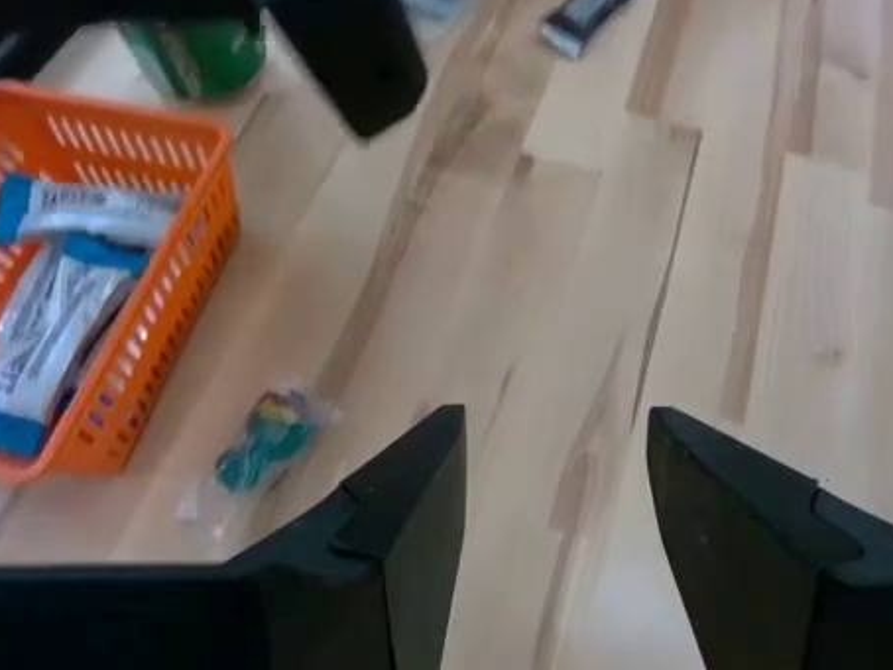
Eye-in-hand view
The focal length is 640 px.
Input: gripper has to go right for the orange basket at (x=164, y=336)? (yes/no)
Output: No.
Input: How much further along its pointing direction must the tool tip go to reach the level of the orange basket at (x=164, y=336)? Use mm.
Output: 139 mm.
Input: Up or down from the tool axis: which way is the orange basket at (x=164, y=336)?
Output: Shift down.
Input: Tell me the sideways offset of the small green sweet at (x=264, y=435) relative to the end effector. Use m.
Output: Maybe 0.103 m to the left.
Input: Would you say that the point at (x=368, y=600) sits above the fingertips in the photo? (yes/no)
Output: No.
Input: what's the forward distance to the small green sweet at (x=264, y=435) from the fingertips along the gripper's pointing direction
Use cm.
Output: 12.0 cm along the approach axis.
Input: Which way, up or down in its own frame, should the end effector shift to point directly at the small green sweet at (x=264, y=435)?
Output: It's down.
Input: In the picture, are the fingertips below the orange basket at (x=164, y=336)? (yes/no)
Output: Yes.
